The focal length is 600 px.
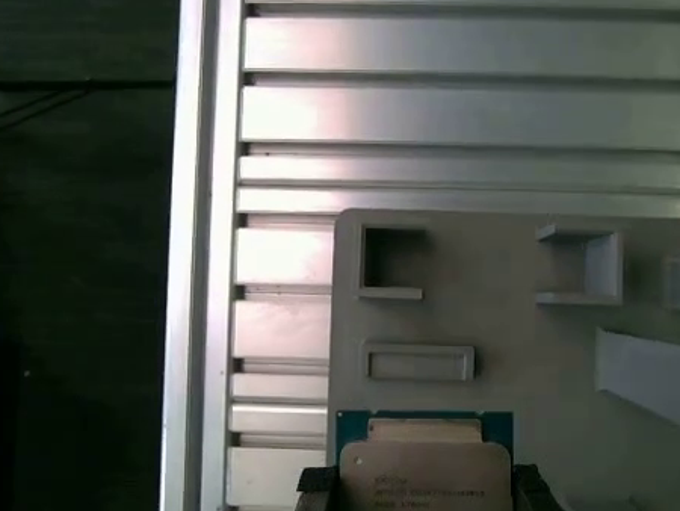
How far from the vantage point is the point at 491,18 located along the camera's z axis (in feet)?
1.08

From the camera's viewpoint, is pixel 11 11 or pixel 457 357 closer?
pixel 457 357

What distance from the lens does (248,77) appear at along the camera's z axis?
345 mm

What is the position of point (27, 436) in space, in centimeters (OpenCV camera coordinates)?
(-61.5, 35.7, 122.8)

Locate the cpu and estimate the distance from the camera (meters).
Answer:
(426,507), 0.146 meters

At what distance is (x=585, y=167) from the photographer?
32.1 centimetres

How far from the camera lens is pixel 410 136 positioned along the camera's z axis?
33.1 centimetres

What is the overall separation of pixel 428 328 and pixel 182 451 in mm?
150

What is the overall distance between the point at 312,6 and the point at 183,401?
23.2cm

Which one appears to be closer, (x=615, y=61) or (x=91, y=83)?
(x=615, y=61)

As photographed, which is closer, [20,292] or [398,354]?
[398,354]

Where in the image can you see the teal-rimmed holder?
(426, 421)

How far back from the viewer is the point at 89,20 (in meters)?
1.30

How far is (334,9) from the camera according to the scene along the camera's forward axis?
34.2 centimetres

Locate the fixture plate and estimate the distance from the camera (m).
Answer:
[541,327], 0.311 m

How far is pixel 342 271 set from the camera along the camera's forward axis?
0.32 m

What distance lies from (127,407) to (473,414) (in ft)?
3.83

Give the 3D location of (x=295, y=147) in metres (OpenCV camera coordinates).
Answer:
(-0.024, -0.061, 0.340)

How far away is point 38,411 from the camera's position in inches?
48.38

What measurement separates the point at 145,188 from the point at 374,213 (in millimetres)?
1036
